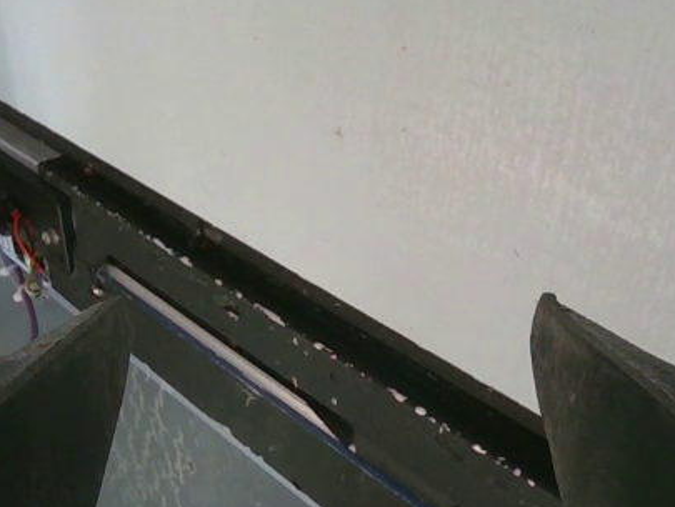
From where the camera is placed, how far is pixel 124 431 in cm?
61.3

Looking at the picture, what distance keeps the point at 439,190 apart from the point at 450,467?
141 mm

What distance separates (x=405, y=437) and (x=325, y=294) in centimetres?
8.3

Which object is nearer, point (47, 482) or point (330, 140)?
point (47, 482)

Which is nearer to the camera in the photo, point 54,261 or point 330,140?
point 330,140

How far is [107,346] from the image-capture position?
13.2cm

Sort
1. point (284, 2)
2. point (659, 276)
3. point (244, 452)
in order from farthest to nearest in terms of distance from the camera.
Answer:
point (244, 452) > point (284, 2) > point (659, 276)

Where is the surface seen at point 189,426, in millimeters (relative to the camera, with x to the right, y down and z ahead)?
(-107, 124, 523)

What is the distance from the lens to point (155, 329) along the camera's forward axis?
0.500 metres

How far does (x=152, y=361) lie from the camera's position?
52.0 centimetres

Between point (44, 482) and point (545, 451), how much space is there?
0.843ft

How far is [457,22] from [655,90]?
74 millimetres

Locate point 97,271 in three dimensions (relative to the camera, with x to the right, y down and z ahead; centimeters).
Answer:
(-17.8, 1.3, 53.3)

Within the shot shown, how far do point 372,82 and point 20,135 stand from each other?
0.361 metres

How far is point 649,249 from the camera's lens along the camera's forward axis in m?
0.241

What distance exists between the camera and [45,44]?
463 millimetres

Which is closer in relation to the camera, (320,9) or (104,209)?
(320,9)

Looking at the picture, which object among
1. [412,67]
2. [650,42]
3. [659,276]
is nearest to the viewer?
[650,42]

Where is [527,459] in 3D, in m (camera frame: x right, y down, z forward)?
(0.084, 0.091, 0.320)

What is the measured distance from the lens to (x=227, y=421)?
0.477 metres

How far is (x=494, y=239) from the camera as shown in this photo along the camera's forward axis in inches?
11.13

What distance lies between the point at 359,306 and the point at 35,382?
257 millimetres

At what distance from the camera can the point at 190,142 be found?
395 mm
